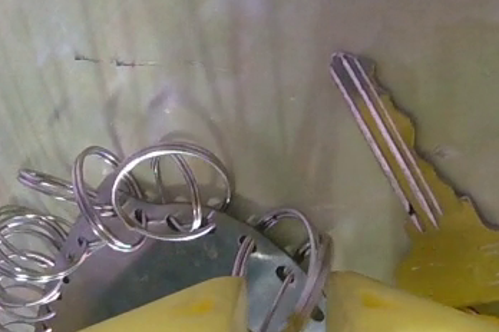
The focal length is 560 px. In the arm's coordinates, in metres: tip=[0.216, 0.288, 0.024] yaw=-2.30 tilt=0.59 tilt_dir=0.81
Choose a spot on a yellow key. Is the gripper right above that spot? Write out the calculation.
Yellow key: pixel (452, 233)
Spot straight below the gripper: (322, 260)
Gap right in the image ≈ 0.022 m
Gap up in the image ≈ 0.014 m
Image right, in the arm's axes = (cos(yaw), sin(yaw)) = (cos(-2.30), sin(-2.30)) = (-0.666, -0.746)
Image up, in the arm's axes = (-sin(yaw), cos(yaw)) = (0.746, -0.666)
Move = gap right × image right + gap up × image up = 0.022 × (-0.666, -0.746) + 0.014 × (0.746, -0.666) = (-0.004, -0.026) m
New position = tip + move = (0.216, 0.288) + (-0.004, -0.026) = (0.212, 0.262) m
Length of the move = √((-0.004)² + (-0.026)²) = 0.026 m
Lined up (within 0.02 m)? 0.026 ≥ 0.02, so no
